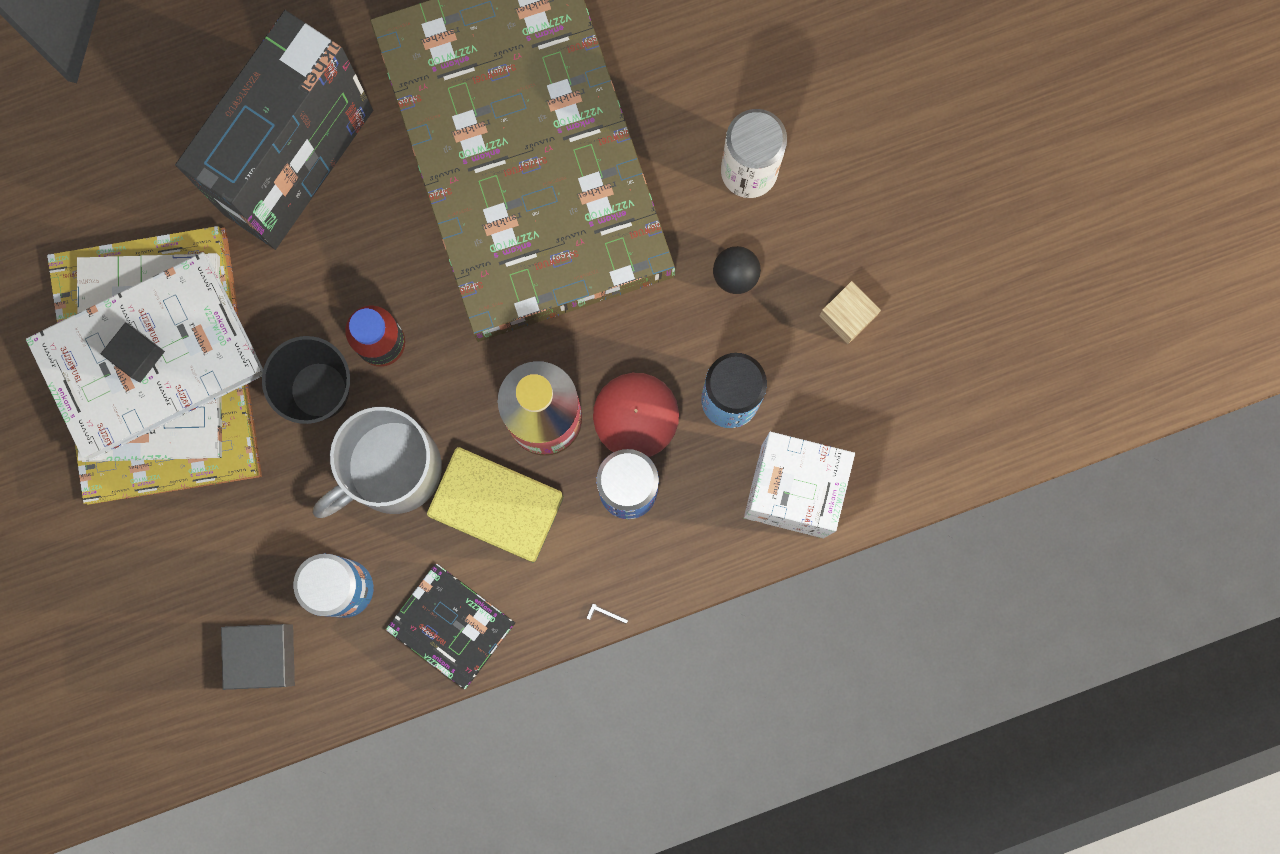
Q1. Work out how far the bottle seen at (375, 336) is from the camera's viewpoint.
1. 1.90 meters
2. 1.14 meters
A1. 1

Q2. closer one? the surface at (753, 832) / the box seen at (523, 157)
1. the surface at (753, 832)
2. the box seen at (523, 157)
A2. 2

Q3. what is distance of the cup seen at (306, 380) to the camera
1. 3.93 meters
2. 7.70 meters
3. 2.00 meters
4. 15.12 meters
A3. 3

Q4. I need the actual distance from the box seen at (523, 157) to the cup seen at (306, 380), not the on-screen one.
1. 0.58 meters
2. 1.17 meters
3. 0.29 meters
A4. 3

Q5. how about the surface at (567, 596), is it farther than 0.85 meters from the camera
1. No
2. Yes
A5. 2

Q6. If I'm looking through this camera, how far away is the surface at (32, 551)?
1. 0.36 meters
2. 0.64 meters
3. 1.13 meters
4. 1.99 meters
A6. 4

Q7. Depth reading at the surface at (920, 479)?
1. 2.00 meters
2. 4.31 meters
A7. 1

